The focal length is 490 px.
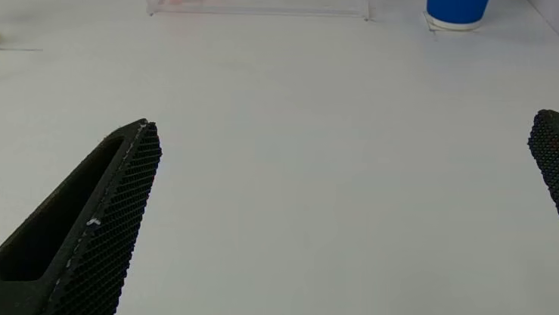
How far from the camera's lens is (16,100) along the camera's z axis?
0.40 meters

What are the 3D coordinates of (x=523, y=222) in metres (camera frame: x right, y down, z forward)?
(0.148, 0.040, 0.289)

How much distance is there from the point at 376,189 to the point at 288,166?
0.06m

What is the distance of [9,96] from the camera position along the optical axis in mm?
407

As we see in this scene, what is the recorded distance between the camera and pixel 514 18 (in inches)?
20.51

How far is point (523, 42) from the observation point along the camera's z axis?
47.9 centimetres

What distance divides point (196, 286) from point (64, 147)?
0.529 feet

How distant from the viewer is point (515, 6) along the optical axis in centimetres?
54.7

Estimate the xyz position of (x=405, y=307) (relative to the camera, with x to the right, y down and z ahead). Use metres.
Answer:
(0.064, 0.076, 0.247)

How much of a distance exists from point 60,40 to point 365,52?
0.966 ft

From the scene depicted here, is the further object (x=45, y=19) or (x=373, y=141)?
(x=45, y=19)

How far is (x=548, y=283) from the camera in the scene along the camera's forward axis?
25.6 centimetres

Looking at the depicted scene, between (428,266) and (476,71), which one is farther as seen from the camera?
(476,71)

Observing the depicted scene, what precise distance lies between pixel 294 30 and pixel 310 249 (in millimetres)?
284

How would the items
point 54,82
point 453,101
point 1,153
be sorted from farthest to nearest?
point 54,82 > point 453,101 > point 1,153

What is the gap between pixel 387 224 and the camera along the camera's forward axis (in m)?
0.29

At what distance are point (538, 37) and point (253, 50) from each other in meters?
0.29

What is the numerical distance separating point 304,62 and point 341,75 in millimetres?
39

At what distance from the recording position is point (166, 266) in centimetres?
27.0

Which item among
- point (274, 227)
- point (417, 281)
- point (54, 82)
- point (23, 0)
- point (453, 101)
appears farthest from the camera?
point (23, 0)

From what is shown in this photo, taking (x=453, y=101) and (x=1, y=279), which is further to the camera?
(x=453, y=101)

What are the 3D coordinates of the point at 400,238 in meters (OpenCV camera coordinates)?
(0.071, 0.047, 0.283)

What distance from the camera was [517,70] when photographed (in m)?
0.43
